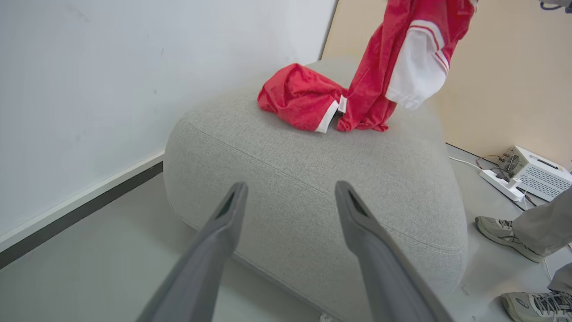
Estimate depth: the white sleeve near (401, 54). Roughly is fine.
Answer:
approximately 13 inches
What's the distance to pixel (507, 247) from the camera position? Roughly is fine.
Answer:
approximately 31 inches
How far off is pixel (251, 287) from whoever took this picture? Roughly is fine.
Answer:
approximately 20 inches
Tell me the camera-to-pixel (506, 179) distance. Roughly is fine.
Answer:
approximately 45 inches
